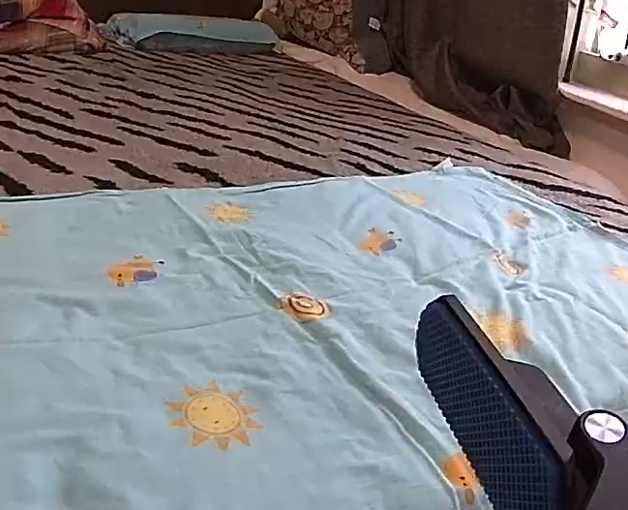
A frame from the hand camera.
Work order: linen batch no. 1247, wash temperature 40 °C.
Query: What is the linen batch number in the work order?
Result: No. 1247
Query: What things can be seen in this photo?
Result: There is a bed with a striped cover, a light blue printed cloth, a pillow, some plaid fabric, dark hanging fabric, part of a window and a gripper finger.
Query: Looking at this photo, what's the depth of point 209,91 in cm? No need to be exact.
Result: 127
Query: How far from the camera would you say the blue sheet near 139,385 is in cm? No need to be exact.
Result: 41
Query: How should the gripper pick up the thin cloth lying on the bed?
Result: Pinch an edge or fold and lift gently.
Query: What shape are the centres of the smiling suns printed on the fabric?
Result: The centres of the suns are round.
